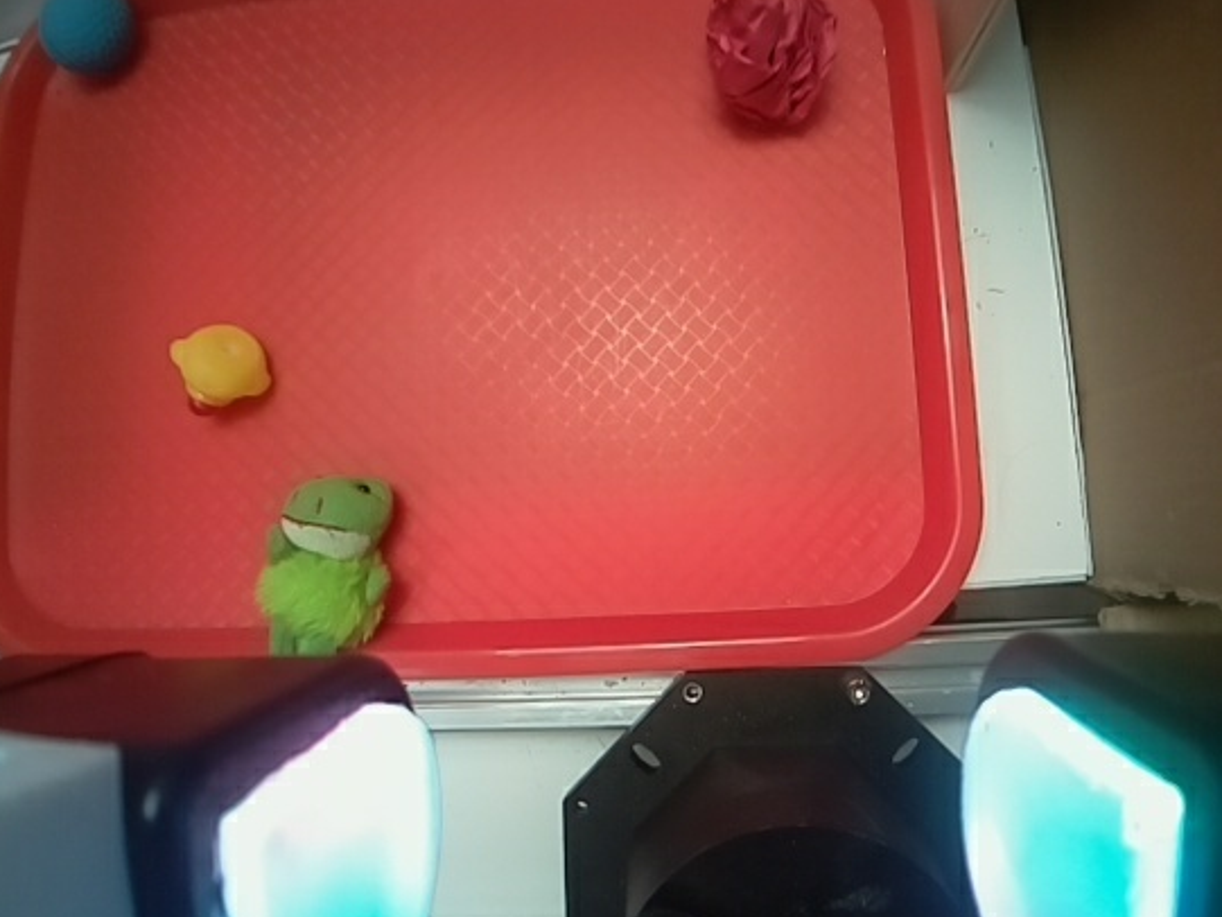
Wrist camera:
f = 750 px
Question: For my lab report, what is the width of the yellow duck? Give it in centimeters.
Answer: about 3.5 cm

